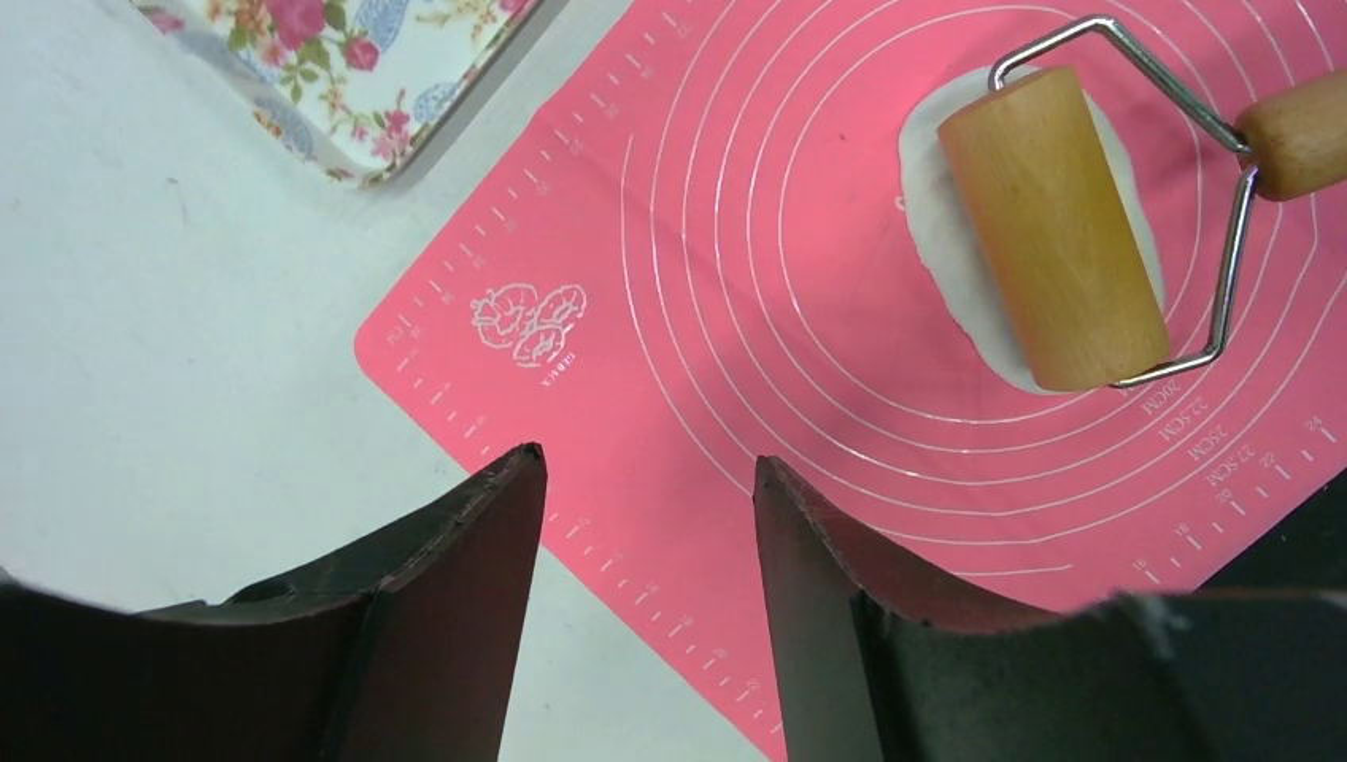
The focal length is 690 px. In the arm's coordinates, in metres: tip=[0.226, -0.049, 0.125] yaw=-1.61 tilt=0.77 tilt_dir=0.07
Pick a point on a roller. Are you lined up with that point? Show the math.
Roller: pixel (1022, 143)
Going straight down, the gripper lands at: (690, 395)
Gap right in the picture ≈ 0.100 m
Gap up in the picture ≈ 0.083 m
Picture right, in the arm's axes = (cos(yaw), sin(yaw)) = (cos(-1.61), sin(-1.61)) = (-0.039, -0.999)
Picture up, in the arm's axes = (-sin(yaw), cos(yaw)) = (0.999, -0.039)
Move = gap right * picture right + gap up * picture up = 0.100 * (-0.039, -0.999) + 0.083 * (0.999, -0.039) = (0.079, -0.103) m
Target = tip + move = (0.226, -0.049) + (0.079, -0.103) = (0.305, -0.152) m
Length of the move = sqrt(0.079^2 + (-0.103)^2) = 0.130 m
Lined up (within 0.02 m)? 0.130 >= 0.02, so no
